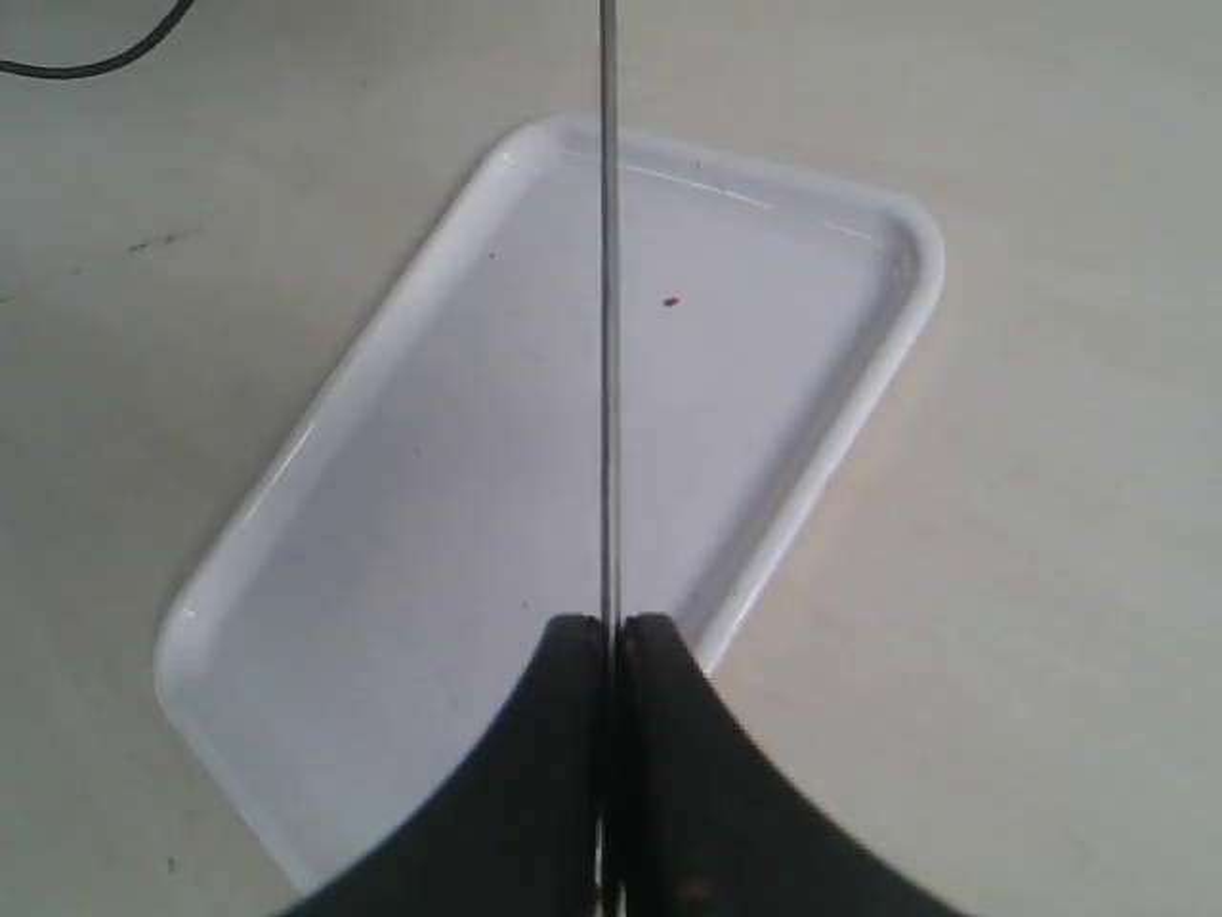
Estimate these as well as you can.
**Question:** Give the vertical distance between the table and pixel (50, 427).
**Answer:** 0 millimeters

